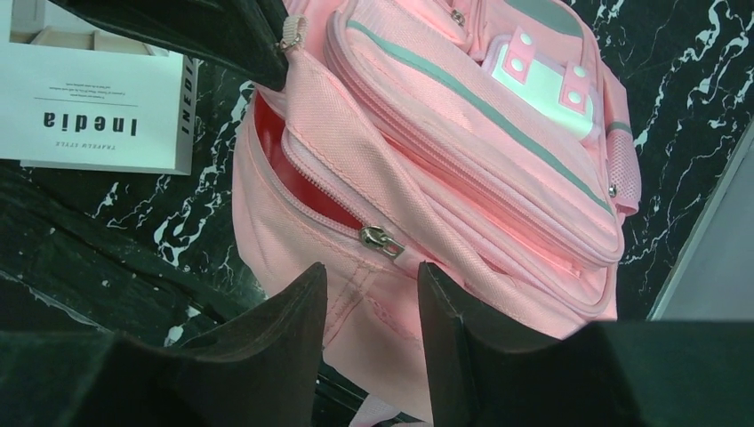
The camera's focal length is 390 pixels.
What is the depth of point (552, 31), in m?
0.36
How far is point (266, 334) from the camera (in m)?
0.08
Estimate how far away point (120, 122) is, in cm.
37.0
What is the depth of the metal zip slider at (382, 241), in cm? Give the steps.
Actual size ≈ 2.0 cm
Edge pixels: (360, 229), (402, 252)
Size in the image = √((402 - 360)² + (252 - 229)²) = 48 px
Depth = focal length × actual size / size in the image = 390 × 2.0 / 48 = 16.2 cm
